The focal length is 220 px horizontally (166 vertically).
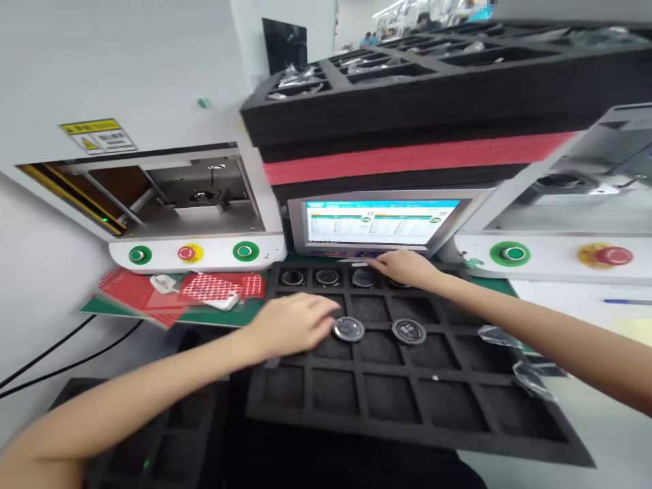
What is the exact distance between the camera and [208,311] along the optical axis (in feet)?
1.296

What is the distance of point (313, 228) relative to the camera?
415 millimetres

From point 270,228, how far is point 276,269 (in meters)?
0.114

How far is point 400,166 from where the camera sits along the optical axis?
287mm

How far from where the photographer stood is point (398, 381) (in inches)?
12.83

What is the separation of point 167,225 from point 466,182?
0.582m

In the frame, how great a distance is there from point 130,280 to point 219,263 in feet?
0.757

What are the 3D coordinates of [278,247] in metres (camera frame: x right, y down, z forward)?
(-0.101, 0.010, 0.446)

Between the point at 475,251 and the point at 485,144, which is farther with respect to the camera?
the point at 475,251

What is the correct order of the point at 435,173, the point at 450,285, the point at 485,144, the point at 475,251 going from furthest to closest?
the point at 475,251 > the point at 450,285 > the point at 435,173 > the point at 485,144

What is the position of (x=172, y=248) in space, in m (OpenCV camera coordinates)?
(-0.357, 0.013, 0.443)

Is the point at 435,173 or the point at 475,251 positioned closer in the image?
the point at 435,173

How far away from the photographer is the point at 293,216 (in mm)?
382

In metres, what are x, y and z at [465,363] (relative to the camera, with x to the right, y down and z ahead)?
(0.181, 0.213, 0.342)

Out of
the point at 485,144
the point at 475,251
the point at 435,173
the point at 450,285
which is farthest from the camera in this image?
the point at 475,251

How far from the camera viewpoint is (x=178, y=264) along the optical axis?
1.422ft

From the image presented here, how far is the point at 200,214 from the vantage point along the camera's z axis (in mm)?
469

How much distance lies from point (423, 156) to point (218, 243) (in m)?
0.402

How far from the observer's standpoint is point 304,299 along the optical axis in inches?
10.88

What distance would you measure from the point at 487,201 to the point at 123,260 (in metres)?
0.722

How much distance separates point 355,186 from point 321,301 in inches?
8.44

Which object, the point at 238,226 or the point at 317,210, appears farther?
the point at 238,226

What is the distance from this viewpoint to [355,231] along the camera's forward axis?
1.382ft
